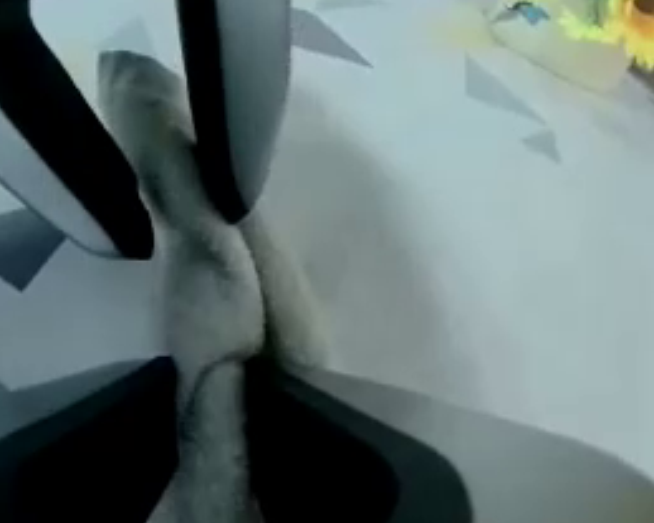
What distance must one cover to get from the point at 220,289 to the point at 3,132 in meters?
0.07

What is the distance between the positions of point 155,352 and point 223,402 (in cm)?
3.0

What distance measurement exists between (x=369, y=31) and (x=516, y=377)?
23.8cm

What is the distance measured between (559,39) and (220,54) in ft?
0.98

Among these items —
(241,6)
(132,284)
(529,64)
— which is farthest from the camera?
(529,64)

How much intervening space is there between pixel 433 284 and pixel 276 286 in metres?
0.06

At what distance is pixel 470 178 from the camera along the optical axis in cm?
19.0

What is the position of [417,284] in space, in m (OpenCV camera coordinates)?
(0.035, 0.009, 0.154)

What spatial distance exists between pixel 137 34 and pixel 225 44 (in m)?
0.20

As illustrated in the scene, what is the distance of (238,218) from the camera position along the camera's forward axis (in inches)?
4.53

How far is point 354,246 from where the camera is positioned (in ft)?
0.51

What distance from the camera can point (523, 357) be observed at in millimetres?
147

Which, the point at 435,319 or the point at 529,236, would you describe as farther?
the point at 529,236

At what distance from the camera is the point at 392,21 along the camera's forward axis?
0.885ft

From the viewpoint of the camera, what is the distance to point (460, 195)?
0.18 m

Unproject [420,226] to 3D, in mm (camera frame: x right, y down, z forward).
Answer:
(40, -14, 168)

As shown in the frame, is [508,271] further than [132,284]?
Yes

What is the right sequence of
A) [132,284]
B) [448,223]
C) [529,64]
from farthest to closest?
[529,64] → [448,223] → [132,284]

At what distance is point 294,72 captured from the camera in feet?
0.69

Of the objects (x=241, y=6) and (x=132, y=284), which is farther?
(x=132, y=284)

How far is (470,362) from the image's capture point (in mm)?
142

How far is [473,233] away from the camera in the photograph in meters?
0.17

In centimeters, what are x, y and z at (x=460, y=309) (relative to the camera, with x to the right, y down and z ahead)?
(5.1, 1.9, 15.2)
